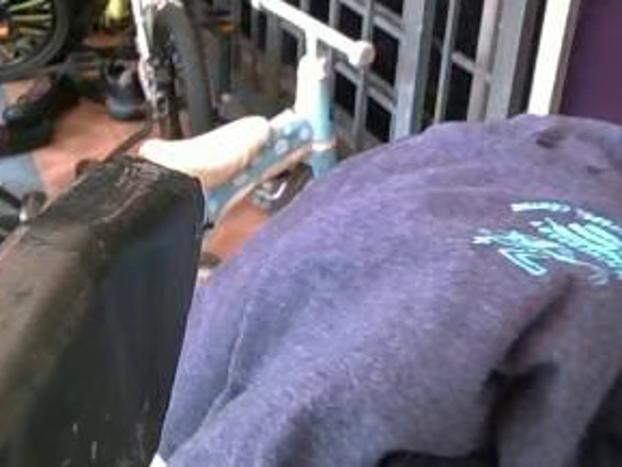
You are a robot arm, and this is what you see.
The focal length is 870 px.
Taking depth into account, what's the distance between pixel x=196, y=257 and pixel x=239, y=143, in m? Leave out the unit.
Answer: 1.293
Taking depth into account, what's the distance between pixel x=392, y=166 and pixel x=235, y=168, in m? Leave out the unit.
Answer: 1.123
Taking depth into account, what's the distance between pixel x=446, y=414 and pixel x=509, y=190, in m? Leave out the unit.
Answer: 0.095
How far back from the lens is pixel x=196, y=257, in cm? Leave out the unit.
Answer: 10.3
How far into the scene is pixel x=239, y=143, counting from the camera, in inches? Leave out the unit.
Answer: 54.5
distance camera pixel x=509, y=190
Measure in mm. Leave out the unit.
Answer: 229
